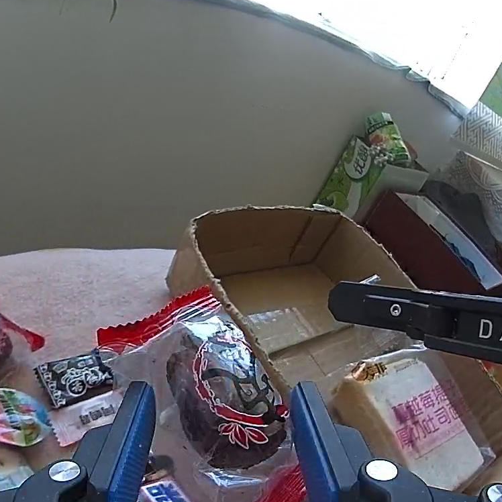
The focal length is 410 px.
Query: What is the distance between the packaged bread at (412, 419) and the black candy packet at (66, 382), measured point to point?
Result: They're about 214 millimetres apart.
